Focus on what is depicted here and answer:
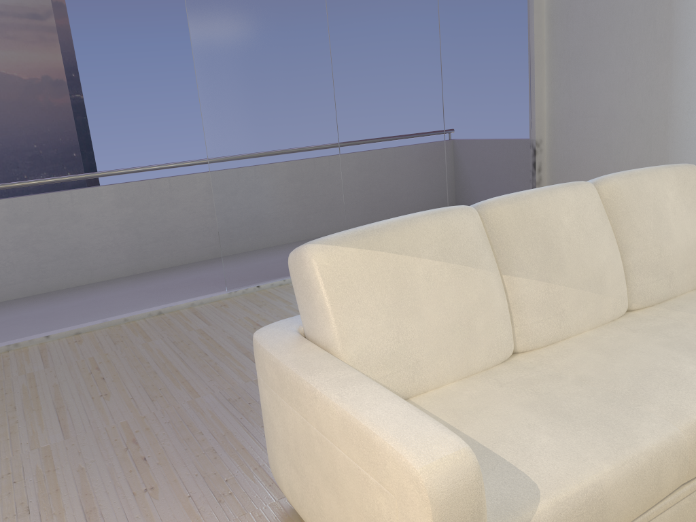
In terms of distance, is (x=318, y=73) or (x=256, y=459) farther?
(x=318, y=73)

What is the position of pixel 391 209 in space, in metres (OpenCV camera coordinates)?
(0.34, -0.41, 4.76)

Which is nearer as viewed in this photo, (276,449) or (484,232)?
(276,449)

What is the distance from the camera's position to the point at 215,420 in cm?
247

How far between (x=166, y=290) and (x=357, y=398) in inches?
130

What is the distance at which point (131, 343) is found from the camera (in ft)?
11.3

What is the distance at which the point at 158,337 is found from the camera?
11.5 ft

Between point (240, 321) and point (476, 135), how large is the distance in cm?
267

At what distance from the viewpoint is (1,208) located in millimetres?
4346

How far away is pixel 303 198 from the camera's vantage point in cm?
435

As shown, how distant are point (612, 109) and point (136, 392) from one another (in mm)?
4142

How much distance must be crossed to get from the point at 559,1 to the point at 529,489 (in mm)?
4830

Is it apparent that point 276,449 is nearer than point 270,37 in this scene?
Yes

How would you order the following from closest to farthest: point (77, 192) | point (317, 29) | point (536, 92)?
1. point (317, 29)
2. point (77, 192)
3. point (536, 92)

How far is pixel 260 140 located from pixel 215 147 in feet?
1.06

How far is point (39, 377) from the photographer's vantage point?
3069mm

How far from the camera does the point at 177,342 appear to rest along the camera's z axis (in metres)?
3.39

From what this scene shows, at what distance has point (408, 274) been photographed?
1.72 metres

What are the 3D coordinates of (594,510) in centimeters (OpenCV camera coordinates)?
(52, 53, 128)

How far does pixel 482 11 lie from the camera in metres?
4.90

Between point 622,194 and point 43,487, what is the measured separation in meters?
2.33

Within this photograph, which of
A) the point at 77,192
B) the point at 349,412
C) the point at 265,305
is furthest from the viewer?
the point at 77,192

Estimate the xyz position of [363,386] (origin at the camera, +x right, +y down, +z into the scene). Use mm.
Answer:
(36, 284, 1365)
